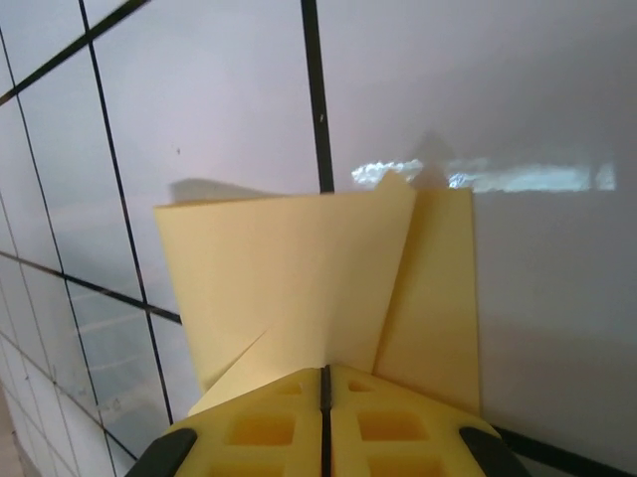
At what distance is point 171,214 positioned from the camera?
4.59 inches

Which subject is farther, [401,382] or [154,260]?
[154,260]

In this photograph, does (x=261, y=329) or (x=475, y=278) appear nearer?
(x=475, y=278)

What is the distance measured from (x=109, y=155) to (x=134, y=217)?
2.5 cm

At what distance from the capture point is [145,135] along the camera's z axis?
0.125m

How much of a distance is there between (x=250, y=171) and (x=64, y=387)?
28.7 cm

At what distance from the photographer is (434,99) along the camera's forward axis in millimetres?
63

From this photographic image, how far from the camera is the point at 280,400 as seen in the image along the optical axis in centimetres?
7.2

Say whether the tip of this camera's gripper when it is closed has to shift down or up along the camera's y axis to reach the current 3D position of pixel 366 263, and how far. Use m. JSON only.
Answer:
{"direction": "up", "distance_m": 0.030}

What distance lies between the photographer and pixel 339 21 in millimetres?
71

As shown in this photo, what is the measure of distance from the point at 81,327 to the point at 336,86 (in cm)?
21.9

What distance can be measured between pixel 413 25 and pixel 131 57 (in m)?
0.094

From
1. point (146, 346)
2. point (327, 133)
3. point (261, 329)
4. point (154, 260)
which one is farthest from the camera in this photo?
point (146, 346)

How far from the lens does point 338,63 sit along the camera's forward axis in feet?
0.239

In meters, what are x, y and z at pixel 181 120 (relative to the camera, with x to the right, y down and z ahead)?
(-0.038, -0.034, 0.110)

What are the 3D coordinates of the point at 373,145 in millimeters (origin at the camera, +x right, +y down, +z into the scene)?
(10, -18, 72)

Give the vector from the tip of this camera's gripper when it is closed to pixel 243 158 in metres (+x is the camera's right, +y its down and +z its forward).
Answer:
(-0.020, -0.055, 0.004)

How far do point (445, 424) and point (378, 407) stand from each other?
0.012 metres

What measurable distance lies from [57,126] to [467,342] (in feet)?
0.623

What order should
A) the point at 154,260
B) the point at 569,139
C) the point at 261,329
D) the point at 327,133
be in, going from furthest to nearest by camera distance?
the point at 154,260, the point at 261,329, the point at 327,133, the point at 569,139

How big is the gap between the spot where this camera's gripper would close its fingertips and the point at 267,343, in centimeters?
1.9

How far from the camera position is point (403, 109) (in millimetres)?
67

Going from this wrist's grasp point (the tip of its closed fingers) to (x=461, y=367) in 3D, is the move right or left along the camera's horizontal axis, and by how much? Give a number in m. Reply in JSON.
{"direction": "right", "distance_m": 0.024}

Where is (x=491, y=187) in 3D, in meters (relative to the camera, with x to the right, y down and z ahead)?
(0.027, -0.009, 0.061)

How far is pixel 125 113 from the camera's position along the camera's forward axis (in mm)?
130

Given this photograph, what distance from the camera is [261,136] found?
3.57 inches

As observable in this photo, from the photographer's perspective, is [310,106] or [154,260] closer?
[310,106]
